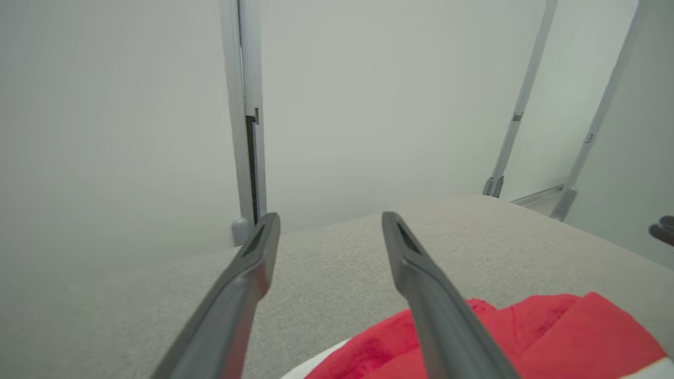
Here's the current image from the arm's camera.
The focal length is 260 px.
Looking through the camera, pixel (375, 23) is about 60.2 centimeters away.
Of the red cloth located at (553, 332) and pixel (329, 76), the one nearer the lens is the red cloth located at (553, 332).
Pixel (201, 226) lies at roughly 60.7 centimeters from the camera.
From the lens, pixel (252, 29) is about 49.4 centimeters away.
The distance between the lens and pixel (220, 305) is 6.5 centimeters.
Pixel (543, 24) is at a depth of 85.7 centimeters.
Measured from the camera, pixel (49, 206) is 44.7 centimeters away.
